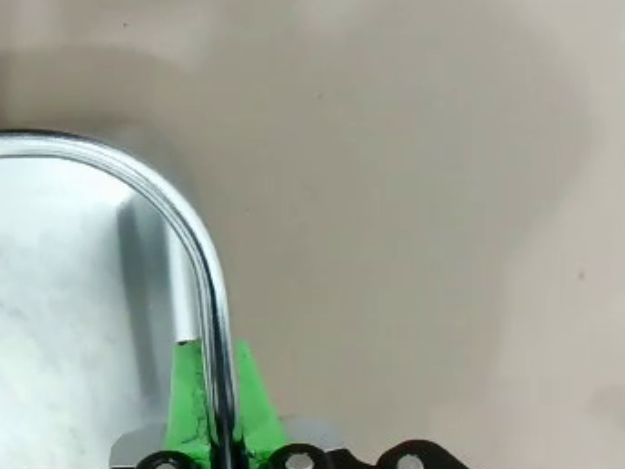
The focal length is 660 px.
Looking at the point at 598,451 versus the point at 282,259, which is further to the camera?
the point at 598,451

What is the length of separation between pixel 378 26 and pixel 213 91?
0.135ft

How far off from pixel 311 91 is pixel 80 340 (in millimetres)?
89

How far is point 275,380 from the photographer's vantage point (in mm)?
180

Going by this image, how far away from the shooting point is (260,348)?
176 millimetres

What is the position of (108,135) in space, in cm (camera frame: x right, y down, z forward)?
(-4.8, -2.4, 15.0)

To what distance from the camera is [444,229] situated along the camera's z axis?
6.60 inches

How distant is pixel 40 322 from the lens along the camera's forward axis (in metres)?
0.164

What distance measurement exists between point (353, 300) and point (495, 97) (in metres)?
0.063

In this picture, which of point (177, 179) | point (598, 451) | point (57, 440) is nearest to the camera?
point (177, 179)

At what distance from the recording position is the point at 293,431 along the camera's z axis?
123 millimetres

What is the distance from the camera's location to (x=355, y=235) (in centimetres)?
16.6

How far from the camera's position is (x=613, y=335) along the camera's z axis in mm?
185

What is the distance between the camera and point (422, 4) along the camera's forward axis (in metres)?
0.146

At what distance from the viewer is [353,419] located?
187 mm

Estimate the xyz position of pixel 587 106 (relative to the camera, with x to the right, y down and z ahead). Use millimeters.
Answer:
(71, -33, 159)

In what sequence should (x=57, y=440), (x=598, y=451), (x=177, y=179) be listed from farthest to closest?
(x=598, y=451) → (x=57, y=440) → (x=177, y=179)

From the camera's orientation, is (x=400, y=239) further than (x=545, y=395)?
No

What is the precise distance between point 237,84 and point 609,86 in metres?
0.095

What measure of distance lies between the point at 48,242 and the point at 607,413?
0.581 ft

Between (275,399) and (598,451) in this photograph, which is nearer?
(275,399)

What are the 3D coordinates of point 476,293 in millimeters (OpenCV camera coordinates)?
(45, 16, 175)
